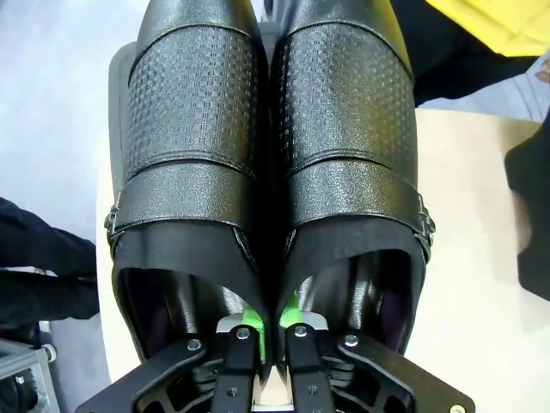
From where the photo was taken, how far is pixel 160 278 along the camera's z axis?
0.405ft

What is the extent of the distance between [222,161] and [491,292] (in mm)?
336

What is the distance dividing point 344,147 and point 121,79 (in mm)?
170

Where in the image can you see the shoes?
(276,164)

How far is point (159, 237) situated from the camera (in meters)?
0.10

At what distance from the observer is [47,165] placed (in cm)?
117.4

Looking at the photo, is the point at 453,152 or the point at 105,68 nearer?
the point at 453,152

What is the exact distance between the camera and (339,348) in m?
0.10

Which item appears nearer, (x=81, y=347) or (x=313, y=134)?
(x=313, y=134)

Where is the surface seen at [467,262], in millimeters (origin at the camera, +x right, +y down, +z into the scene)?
(210, 56, 291)

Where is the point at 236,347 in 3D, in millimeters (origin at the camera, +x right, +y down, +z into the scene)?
(-12, 45, 96)

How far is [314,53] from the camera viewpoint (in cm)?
12.2

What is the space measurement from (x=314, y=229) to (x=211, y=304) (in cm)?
5.8

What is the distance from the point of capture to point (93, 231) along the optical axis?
114.4 centimetres

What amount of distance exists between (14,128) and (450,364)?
1.92 metres

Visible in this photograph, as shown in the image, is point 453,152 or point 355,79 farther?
point 453,152

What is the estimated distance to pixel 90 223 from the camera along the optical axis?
1.15 meters

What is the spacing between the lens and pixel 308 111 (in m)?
0.12
